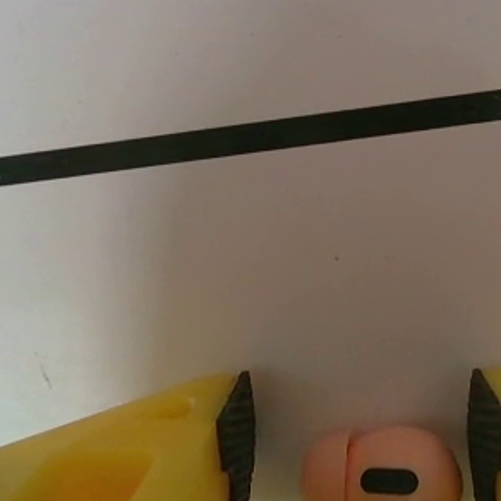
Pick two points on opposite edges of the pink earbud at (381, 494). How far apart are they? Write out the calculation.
True size ≈ 2.0 cm
Edges: (302, 494), (460, 494)
Size in pixels = 460 - 302 = 158 px
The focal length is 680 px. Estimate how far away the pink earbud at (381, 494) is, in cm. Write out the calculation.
Depth = focal length * true size / size in pixels = 680 * 2.0 / 158 = 8.6 cm
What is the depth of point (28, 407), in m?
0.096
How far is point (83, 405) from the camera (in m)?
0.096
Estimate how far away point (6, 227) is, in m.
0.093
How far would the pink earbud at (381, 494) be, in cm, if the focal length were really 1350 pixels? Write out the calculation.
Depth = focal length * true size / size in pixels = 1350 * 2.0 / 158 = 17.1 cm
